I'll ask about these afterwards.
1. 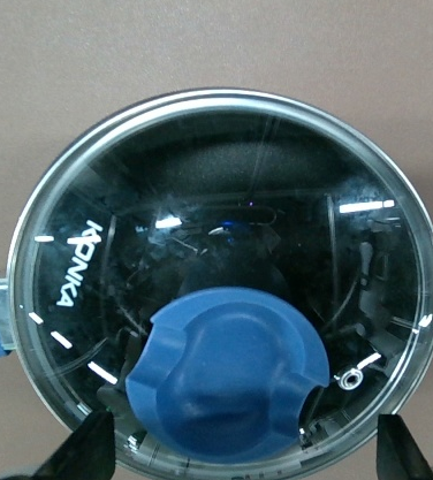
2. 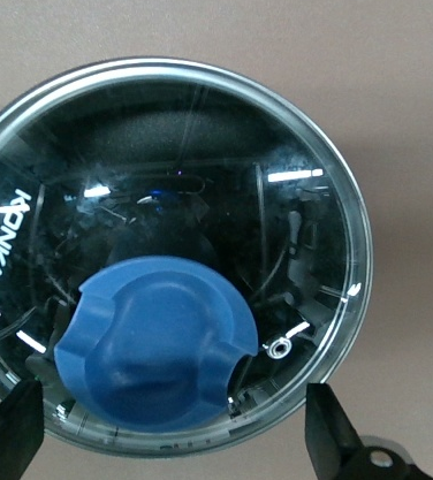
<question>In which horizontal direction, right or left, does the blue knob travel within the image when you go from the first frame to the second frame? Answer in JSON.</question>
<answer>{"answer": "left"}</answer>
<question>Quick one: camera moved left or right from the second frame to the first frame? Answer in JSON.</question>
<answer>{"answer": "left"}</answer>
